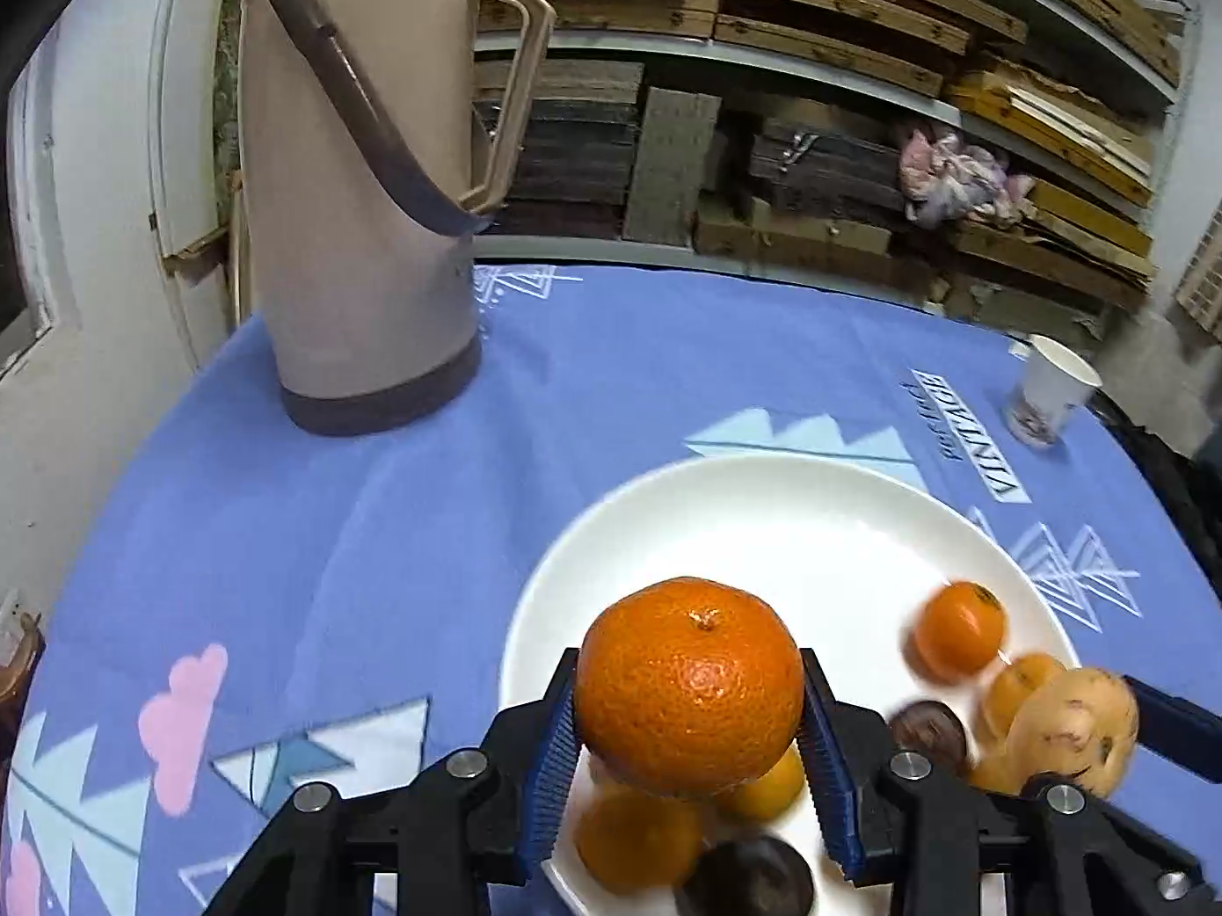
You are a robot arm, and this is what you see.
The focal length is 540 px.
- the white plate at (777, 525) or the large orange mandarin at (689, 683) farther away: the white plate
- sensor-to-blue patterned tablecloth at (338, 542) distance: 240mm
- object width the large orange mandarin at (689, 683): 45mm
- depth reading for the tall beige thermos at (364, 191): 199mm
